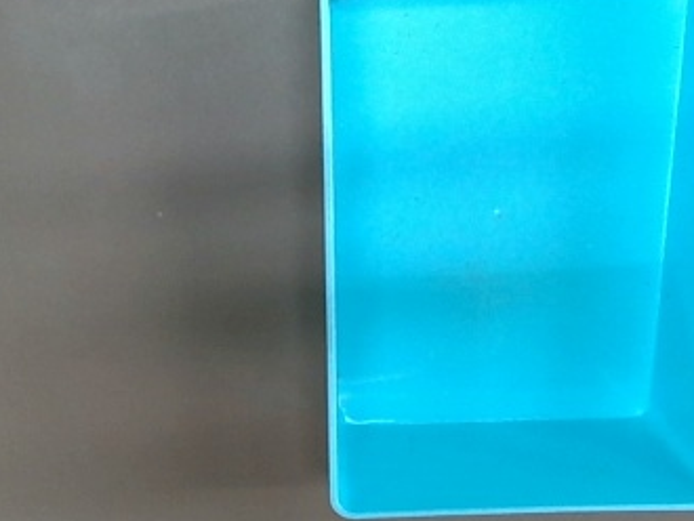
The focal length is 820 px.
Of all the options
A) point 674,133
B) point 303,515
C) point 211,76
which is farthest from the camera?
point 303,515

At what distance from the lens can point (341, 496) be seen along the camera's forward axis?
505 mm

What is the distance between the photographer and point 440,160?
541 mm

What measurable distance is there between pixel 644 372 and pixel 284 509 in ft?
0.89

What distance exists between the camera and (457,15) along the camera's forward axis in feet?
1.70

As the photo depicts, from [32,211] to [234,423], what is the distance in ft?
0.67

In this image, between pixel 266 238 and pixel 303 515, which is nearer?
pixel 266 238

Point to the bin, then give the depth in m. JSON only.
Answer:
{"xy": [503, 223], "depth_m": 0.556}

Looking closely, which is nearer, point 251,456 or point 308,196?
point 308,196

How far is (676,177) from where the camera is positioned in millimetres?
554

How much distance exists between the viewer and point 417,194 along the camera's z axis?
1.788 feet

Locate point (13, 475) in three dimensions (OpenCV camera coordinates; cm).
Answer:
(-24.5, 15.9, 57.1)

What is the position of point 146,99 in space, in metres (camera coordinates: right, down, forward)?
(-0.129, -0.104, 0.511)

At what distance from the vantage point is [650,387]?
0.59 metres

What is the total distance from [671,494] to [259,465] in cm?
26.6

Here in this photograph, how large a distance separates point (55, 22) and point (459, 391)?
0.37m

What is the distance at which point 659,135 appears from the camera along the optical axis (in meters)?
0.55

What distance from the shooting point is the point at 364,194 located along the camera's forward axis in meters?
0.54
